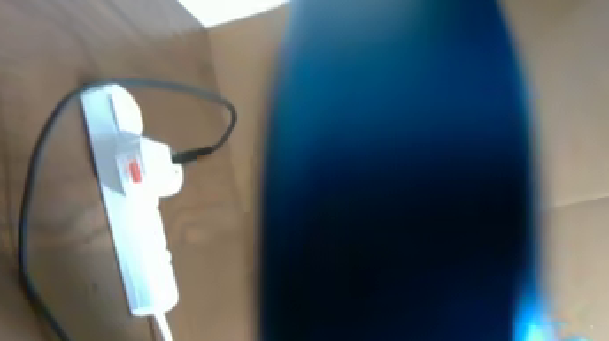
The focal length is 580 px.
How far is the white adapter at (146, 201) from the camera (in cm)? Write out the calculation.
True span ≈ 20.3 cm
Opposite edges: (119, 88), (171, 306)
Span in the image = √((171 − 119)² + (306 − 88)²) = 224 px
Distance from the camera = focal length × true span ÷ span in the image = 580 × 20.3 ÷ 224 = 52.6 cm
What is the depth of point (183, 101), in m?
0.77
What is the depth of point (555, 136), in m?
0.88
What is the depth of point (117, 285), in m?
0.50
